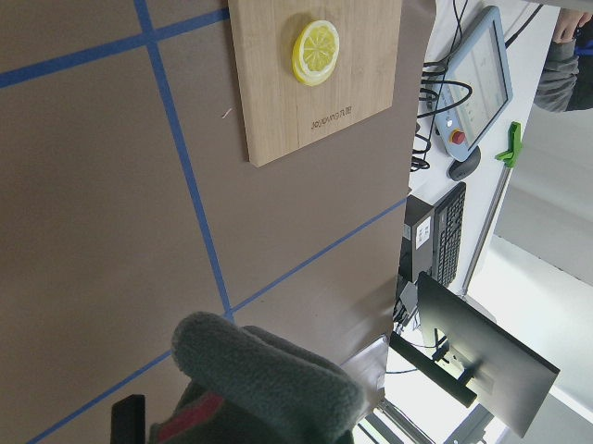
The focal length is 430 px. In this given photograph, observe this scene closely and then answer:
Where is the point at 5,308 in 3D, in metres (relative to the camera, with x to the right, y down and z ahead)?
(-0.277, 0.080, 0.407)

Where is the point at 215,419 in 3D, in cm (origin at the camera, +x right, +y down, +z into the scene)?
(-3.0, 7.2, 15.9)

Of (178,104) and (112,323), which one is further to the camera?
(112,323)

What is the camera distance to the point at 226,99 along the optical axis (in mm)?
454

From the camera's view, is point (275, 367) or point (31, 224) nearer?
point (275, 367)

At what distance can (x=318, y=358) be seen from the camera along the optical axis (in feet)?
0.537

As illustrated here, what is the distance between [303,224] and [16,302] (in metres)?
0.371

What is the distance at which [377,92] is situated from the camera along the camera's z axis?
0.585 meters

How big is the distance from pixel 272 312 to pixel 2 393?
373mm

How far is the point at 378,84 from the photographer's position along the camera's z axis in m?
0.579

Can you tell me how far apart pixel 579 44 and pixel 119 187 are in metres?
1.419

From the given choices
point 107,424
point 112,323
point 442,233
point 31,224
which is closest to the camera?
point 31,224

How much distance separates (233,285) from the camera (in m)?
0.606

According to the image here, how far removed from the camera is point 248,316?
66.7cm

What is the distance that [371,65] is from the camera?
1.804 feet

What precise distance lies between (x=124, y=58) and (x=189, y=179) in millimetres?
142

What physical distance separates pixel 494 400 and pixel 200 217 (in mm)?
911

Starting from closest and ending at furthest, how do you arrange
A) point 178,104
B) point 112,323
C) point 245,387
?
point 245,387, point 178,104, point 112,323

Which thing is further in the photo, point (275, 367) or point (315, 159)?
point (315, 159)

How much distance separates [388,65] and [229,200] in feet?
0.913

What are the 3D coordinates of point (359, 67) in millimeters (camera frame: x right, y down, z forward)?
(79, -196, 540)

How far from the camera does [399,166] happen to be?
0.740m

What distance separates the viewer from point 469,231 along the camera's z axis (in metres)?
1.419
